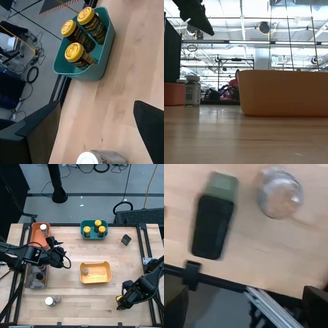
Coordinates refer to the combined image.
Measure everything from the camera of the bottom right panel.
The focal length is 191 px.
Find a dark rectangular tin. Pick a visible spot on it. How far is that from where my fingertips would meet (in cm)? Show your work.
Where the fingertips would meet: at (246, 292), depth ~ 10.9 cm
Dark rectangular tin: at (214, 223), depth ~ 15.3 cm
Forward = object depth - fingertip depth = 15.3 - 10.9 = 4.4 cm
Right of the fingertips ~ -2.2 cm
Down from the fingertips ~ -4.8 cm
Total distance = sqrt(forward**2 + right**2 + down**2) = sqrt(4.4**2 + (-2.2)**2 + (-4.8)**2) = 6.9 cm
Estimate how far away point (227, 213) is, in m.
0.148
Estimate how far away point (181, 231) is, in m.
0.252
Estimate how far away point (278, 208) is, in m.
0.166
